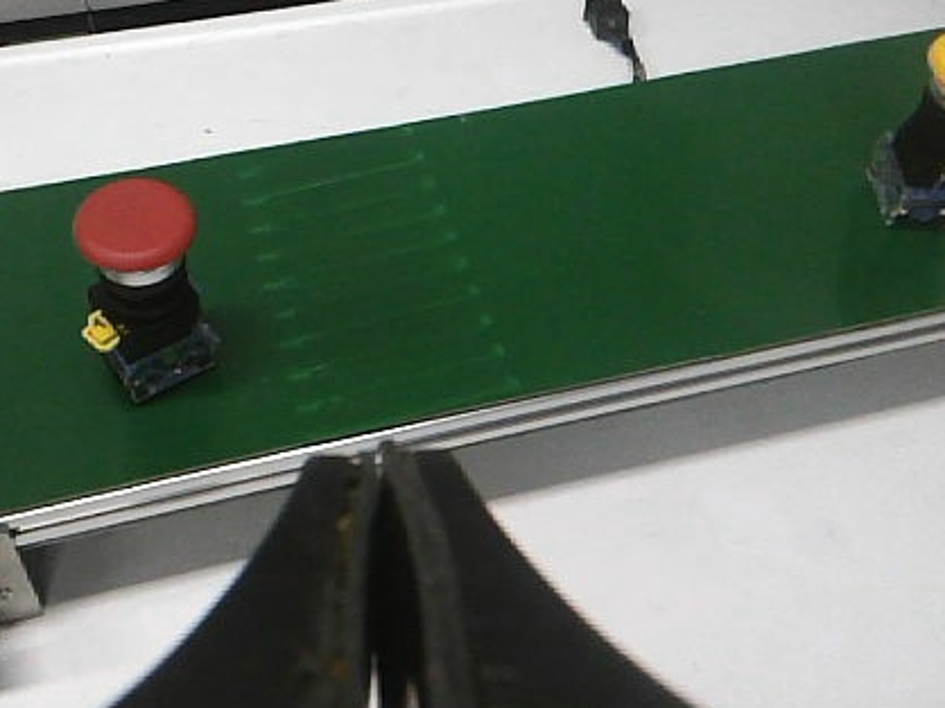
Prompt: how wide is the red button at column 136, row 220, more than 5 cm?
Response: No.

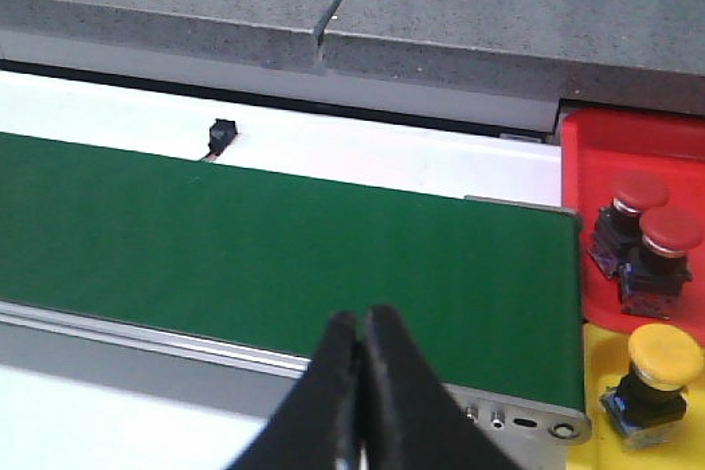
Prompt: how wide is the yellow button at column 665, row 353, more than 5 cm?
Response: No.

